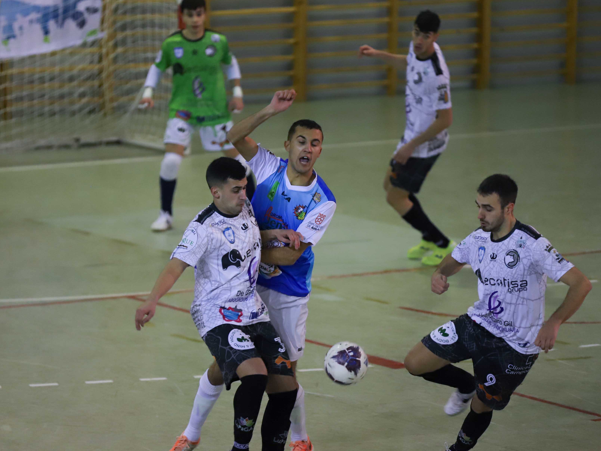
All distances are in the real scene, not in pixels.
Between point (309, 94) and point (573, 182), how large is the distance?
1571 centimetres

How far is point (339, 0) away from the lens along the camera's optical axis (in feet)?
120

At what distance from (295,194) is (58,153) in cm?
1794

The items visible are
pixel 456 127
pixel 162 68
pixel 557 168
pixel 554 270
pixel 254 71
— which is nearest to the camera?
pixel 554 270

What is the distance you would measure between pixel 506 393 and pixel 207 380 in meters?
1.23

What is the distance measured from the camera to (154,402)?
31.8 ft

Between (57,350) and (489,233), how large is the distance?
3858 mm

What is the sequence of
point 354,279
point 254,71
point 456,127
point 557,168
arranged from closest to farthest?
point 354,279
point 557,168
point 456,127
point 254,71

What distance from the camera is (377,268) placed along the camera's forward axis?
14921 millimetres

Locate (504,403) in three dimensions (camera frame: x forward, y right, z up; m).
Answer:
(7.99, 0.84, -0.73)

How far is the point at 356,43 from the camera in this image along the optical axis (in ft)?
122

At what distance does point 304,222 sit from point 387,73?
2915 cm

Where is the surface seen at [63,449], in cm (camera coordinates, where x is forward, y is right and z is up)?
(855, -104, -99)

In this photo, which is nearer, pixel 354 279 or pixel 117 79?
pixel 354 279

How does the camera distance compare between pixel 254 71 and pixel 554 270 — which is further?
pixel 254 71

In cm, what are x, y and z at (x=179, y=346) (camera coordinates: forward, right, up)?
(1143, -71, -71)

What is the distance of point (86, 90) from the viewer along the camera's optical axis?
101 feet

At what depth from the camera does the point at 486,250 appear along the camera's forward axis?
319 inches

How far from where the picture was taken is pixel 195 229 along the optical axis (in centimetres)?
782

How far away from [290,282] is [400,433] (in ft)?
3.63

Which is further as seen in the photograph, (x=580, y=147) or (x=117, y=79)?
(x=117, y=79)

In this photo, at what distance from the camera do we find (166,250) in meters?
16.0

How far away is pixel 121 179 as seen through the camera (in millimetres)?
22127
